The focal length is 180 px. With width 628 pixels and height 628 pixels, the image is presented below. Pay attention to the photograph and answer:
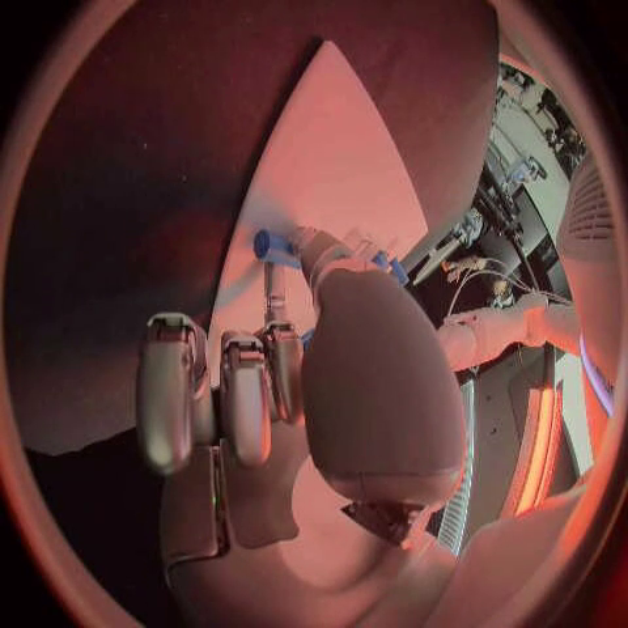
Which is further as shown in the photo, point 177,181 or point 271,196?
point 271,196

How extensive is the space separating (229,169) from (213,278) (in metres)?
0.065

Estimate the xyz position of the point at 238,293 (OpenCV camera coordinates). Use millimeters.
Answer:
(-59, -13, 139)

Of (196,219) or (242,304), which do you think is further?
(242,304)

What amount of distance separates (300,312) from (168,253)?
0.607 feet

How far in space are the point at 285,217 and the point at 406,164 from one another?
0.384ft

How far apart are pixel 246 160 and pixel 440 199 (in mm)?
308

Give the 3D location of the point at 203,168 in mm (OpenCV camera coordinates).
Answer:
(-48, -53, 61)

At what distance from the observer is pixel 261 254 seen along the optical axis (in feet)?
0.357

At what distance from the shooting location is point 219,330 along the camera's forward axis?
6.36 inches

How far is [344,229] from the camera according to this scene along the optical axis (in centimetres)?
15.4

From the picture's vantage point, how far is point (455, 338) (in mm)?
328

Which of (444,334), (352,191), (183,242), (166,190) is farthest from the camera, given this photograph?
(444,334)

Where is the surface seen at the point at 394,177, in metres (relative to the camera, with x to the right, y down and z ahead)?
(0.075, -0.096, 0.128)

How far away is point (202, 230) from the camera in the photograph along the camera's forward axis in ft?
0.276

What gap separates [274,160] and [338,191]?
0.056 m

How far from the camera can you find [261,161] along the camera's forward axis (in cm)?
7.3

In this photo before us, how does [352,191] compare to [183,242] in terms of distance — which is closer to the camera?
[183,242]

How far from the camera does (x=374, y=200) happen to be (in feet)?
0.466

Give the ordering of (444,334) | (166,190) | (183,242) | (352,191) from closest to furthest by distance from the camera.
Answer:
(166,190), (183,242), (352,191), (444,334)

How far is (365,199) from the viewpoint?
13.5 centimetres

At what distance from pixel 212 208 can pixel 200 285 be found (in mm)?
51

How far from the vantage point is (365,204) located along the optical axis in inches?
5.53
